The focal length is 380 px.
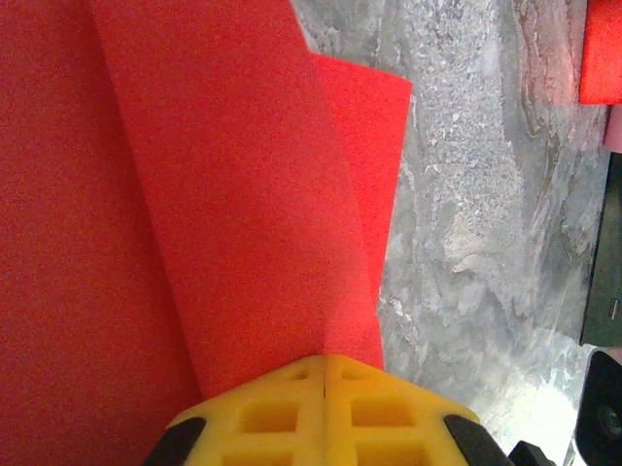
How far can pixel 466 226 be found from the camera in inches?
5.59

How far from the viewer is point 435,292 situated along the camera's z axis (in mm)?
137

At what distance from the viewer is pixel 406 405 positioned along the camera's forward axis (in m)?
0.068

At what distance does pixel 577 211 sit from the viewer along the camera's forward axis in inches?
10.04

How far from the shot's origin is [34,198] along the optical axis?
5.0 cm

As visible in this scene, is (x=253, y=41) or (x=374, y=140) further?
(x=374, y=140)

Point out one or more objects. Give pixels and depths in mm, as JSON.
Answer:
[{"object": "paper", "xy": [222, 187], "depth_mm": 65}]

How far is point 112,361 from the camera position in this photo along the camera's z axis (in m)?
0.061

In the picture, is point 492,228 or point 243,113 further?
point 492,228

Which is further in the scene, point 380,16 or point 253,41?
point 380,16

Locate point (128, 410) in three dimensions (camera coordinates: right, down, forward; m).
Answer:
(-0.032, 0.030, 0.065)

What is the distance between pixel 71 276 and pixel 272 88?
0.143 feet

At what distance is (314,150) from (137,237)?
3.6cm

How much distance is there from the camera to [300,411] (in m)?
0.066

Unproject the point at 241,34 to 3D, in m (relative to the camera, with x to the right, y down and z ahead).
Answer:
(-0.012, -0.032, 0.061)

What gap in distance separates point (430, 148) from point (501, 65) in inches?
1.97

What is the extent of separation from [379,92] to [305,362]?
2.52 inches

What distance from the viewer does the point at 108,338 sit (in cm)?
6.0
